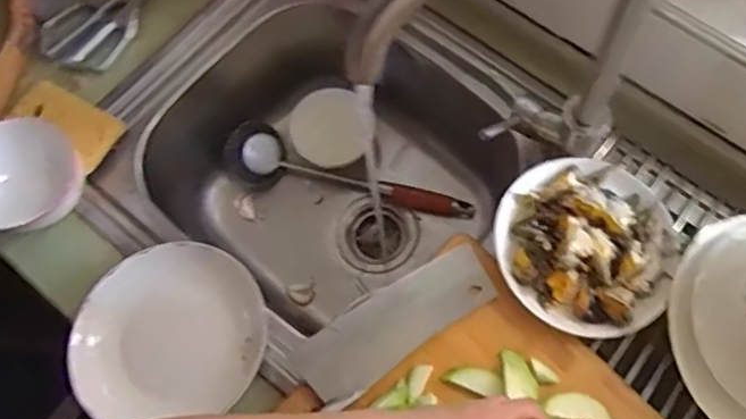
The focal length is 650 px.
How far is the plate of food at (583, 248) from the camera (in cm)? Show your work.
Edge pixels: (492, 245), (674, 245)
Physical size ~ 17.3 cm
Apparent size = 674 - 492 = 182 px
Distance from the camera = focal length * physical size / apparent size = 650 * 17.3 / 182 = 61.8 cm
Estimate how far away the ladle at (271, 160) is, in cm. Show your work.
Edge pixels: (224, 155), (470, 203)
Physical size ~ 34.4 cm
Apparent size = sqrt((470 - 224)**2 + (203 - 155)**2) = 251 px
Distance from the camera = focal length * physical size / apparent size = 650 * 34.4 / 251 = 89.1 cm
